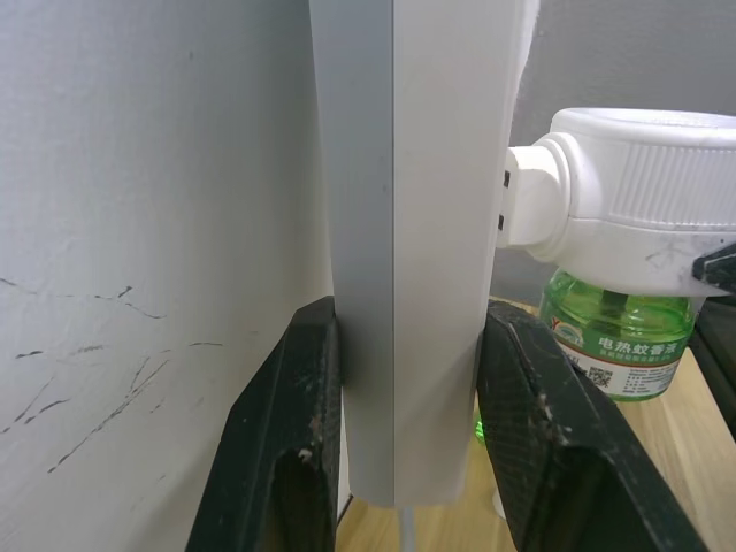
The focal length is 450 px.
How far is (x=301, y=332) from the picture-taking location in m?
0.078

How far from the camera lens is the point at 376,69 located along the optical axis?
65 millimetres

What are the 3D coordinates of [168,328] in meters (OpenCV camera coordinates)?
(-0.043, 0.011, 0.097)

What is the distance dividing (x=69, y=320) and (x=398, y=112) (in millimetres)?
65

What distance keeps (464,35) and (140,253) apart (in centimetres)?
6.8

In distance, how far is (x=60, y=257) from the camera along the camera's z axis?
7.3 centimetres

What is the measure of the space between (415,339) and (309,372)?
2.2 centimetres

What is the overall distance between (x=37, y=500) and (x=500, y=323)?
0.286 feet

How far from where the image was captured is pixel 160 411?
100mm

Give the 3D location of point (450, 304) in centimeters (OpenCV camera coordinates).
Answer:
(1.4, 0.5, 7.9)

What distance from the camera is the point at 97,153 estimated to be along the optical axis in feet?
0.247

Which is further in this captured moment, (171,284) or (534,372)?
(171,284)

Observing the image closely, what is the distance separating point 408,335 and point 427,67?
4.4cm

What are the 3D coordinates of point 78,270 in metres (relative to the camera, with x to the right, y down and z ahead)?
(-0.049, -0.001, 0.077)

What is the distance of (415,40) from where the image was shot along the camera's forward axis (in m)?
0.062

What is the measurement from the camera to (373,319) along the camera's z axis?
0.081 m

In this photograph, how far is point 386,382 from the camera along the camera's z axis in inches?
3.41

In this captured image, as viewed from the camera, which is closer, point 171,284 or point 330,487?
point 330,487

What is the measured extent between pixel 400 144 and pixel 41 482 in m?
0.085

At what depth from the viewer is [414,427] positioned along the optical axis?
0.303 feet

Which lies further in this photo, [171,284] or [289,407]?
[171,284]
